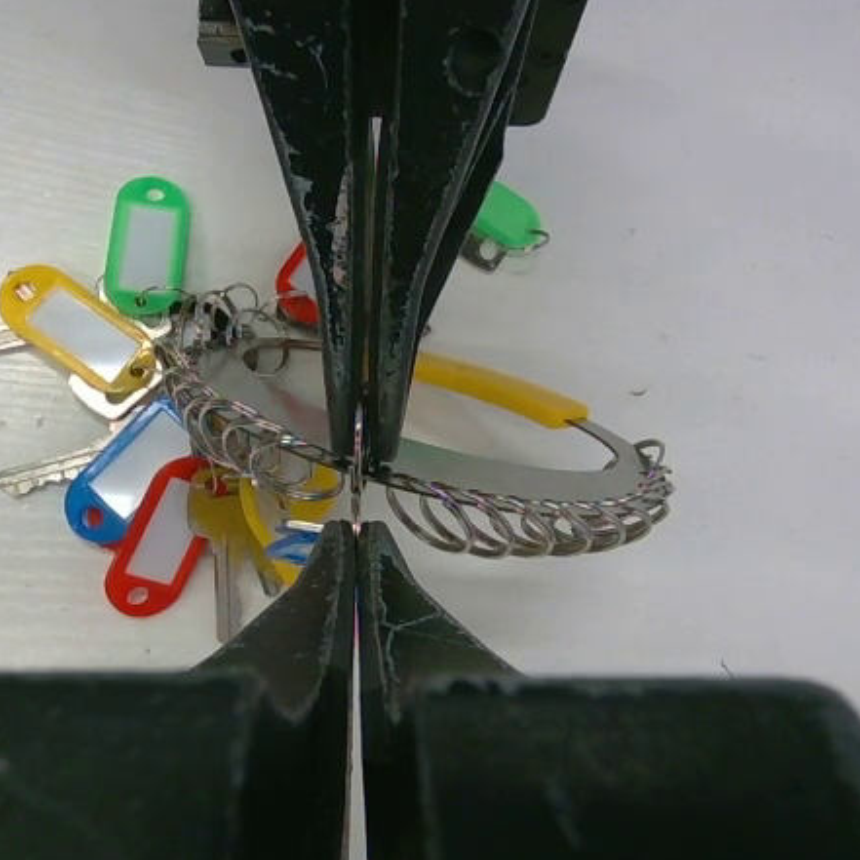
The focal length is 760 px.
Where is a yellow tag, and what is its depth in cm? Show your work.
Location: (49, 311)
Opposite edges: (7, 280), (149, 380)
Size in pixels = √((149 − 7)² + (380 − 280)²) = 174 px
Physical size ≈ 4.9 cm
Distance = focal length × physical size ÷ size in pixels = 760 × 4.9 ÷ 174 = 21.4 cm
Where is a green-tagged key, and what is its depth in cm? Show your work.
Location: (509, 223)
Opposite edges: (490, 271), (526, 200)
Size in pixels = √((526 − 490)² + (271 − 200)²) = 80 px
Physical size ≈ 2.7 cm
Distance = focal length × physical size ÷ size in pixels = 760 × 2.7 ÷ 80 = 25.6 cm
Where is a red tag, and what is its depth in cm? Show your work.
Location: (158, 554)
Opposite edges: (131, 519), (199, 553)
Size in pixels = √((199 − 131)² + (553 − 519)²) = 76 px
Physical size ≈ 2.1 cm
Distance = focal length × physical size ÷ size in pixels = 760 × 2.1 ÷ 76 = 21.0 cm
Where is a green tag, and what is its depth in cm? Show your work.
Location: (145, 266)
Opposite edges: (110, 243), (186, 250)
Size in pixels = √((186 − 110)² + (250 − 243)²) = 76 px
Physical size ≈ 2.2 cm
Distance = focal length × physical size ÷ size in pixels = 760 × 2.2 ÷ 76 = 22.0 cm
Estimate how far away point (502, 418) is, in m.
0.261
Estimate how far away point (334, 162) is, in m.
0.121
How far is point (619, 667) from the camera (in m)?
0.257
